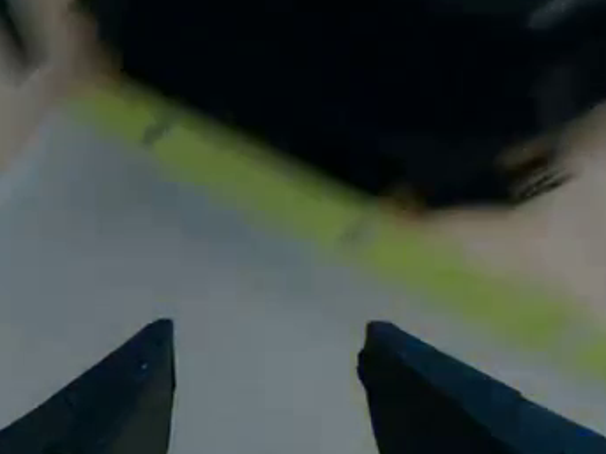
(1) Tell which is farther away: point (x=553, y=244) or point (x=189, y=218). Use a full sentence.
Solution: For point (x=553, y=244) versus point (x=189, y=218), the deeper object is point (x=553, y=244).
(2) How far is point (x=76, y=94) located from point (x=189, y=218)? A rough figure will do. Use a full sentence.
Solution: Point (x=76, y=94) and point (x=189, y=218) sit about 0.12 meters from each other.
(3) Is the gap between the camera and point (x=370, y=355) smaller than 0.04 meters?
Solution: no
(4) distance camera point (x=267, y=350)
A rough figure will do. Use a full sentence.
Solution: The range from the camera to point (x=267, y=350) is 0.26 meters.
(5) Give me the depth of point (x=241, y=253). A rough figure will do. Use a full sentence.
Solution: The camera sees point (x=241, y=253) at a depth of 0.29 meters.
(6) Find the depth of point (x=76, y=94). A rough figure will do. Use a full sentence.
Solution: The distance between the lens and point (x=76, y=94) is 0.34 meters.
